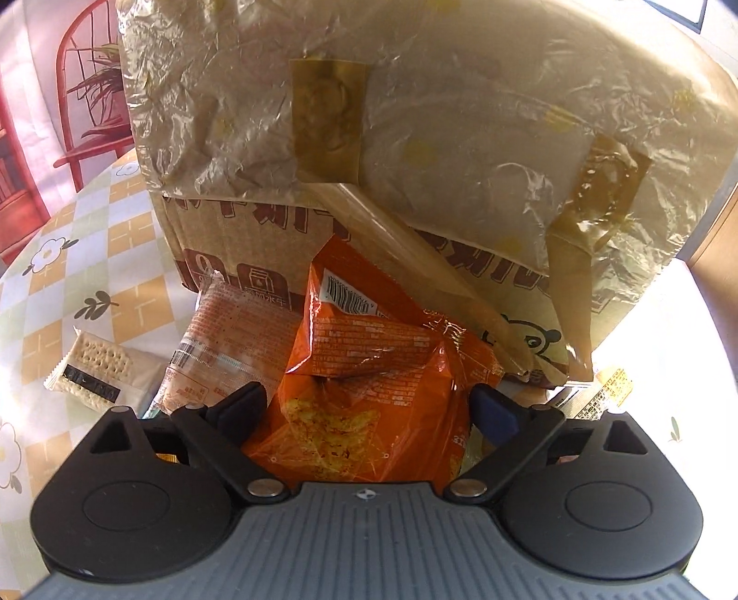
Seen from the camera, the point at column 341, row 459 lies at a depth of 10 cm.
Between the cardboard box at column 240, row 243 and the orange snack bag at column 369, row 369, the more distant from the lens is the cardboard box.
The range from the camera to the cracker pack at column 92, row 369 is 17 cm.
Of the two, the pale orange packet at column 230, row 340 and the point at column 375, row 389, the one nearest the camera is the point at column 375, row 389.
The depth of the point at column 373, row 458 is 10 cm.
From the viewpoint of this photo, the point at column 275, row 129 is 12 cm away.
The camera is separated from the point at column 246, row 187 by 15 cm.
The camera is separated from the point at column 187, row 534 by 4 cm.
